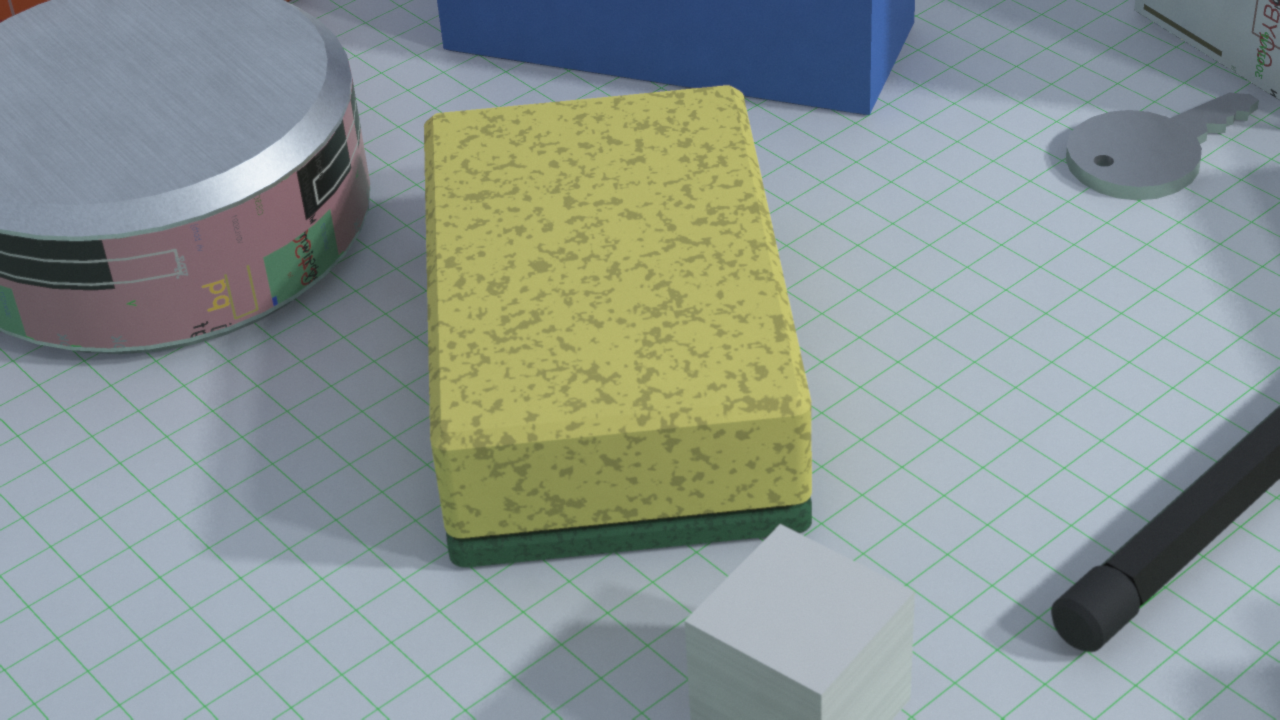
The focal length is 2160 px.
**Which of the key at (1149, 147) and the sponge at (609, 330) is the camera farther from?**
the key

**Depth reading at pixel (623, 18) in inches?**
18.0 inches

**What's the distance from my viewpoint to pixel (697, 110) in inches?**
15.9 inches

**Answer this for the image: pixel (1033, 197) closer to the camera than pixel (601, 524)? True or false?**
false

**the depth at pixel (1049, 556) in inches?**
13.9 inches

